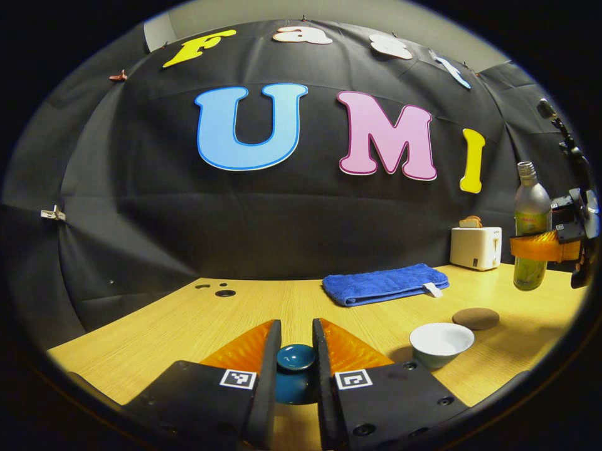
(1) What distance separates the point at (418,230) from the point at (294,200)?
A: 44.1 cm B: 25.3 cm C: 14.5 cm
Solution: A
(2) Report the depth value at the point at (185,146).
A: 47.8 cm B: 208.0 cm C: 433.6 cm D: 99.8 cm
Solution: A
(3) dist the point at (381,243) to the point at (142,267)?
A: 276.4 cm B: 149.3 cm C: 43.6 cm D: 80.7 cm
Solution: D
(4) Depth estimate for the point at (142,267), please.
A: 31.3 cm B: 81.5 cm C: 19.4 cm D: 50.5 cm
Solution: D
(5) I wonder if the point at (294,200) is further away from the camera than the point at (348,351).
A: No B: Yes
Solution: B
